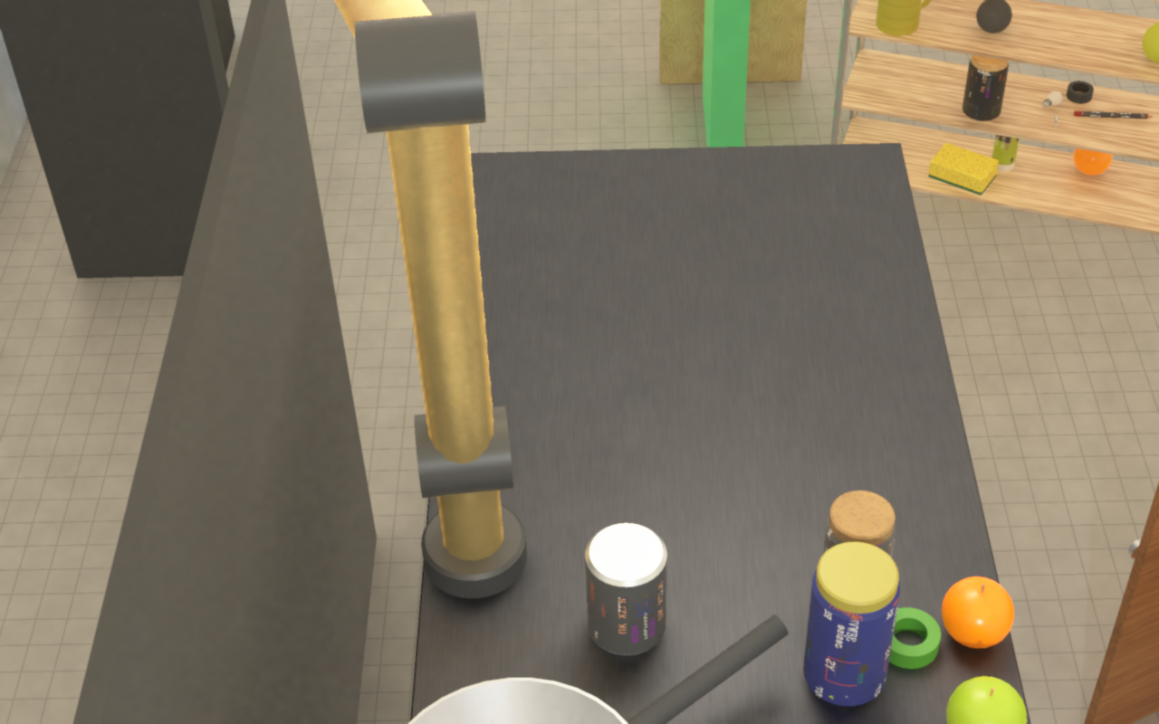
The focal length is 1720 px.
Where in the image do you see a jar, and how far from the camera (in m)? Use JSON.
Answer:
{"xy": [851, 623], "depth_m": 1.471}

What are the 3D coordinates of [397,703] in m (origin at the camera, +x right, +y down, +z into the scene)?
(-0.262, 0.492, 2.482)

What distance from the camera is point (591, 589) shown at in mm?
1564

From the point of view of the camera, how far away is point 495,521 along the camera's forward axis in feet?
5.35

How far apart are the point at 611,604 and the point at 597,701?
90 mm

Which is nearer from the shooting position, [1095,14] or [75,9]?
[75,9]

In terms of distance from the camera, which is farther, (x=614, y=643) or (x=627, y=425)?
(x=627, y=425)

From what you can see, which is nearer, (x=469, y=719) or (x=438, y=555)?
(x=469, y=719)

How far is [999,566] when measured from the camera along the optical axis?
2.63 metres

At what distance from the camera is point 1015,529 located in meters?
2.68

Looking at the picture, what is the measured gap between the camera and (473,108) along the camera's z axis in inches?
46.94

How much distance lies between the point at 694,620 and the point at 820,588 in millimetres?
193

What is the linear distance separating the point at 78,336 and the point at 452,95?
204.7 cm

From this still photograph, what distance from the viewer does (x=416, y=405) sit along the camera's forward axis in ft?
9.56

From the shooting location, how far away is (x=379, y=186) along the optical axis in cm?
334.3

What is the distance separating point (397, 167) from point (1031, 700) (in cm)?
155.8

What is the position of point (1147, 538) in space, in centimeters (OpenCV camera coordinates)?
(69.0, 21.4, 209.1)

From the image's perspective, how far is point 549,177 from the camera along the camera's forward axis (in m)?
2.13
